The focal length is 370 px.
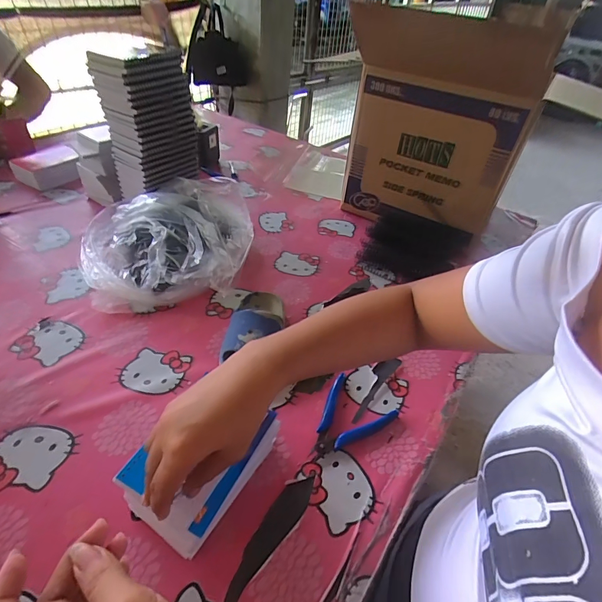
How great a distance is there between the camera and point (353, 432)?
0.441 m

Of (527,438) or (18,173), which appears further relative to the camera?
(18,173)

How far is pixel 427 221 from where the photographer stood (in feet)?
2.496

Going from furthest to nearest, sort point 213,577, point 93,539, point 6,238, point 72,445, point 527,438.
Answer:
point 6,238
point 72,445
point 213,577
point 93,539
point 527,438

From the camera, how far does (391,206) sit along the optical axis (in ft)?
2.572

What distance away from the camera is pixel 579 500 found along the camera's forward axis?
0.170 metres

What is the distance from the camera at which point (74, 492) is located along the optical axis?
379mm

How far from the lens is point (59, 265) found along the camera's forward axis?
0.632 m

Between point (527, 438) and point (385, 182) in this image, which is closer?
point (527, 438)

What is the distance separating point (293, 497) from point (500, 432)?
246 mm

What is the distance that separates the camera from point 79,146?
75.0cm

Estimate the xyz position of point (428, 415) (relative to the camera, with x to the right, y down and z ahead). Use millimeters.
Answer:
(163, 147, 476)

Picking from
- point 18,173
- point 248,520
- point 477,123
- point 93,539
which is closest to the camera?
point 93,539

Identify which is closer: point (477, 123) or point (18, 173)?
point (477, 123)

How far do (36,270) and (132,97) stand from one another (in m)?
0.322

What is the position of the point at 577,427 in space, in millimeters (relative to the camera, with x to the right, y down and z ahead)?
(136, 62, 183)

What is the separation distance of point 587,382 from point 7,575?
1.083 feet

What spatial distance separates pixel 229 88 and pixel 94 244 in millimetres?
1869

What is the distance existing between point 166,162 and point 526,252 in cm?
63.1

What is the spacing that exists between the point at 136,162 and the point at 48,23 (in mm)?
1280

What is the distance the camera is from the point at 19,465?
389mm

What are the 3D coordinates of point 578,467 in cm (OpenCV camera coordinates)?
(13.2, 7.9, 17.7)

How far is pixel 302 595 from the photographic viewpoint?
32.9 cm
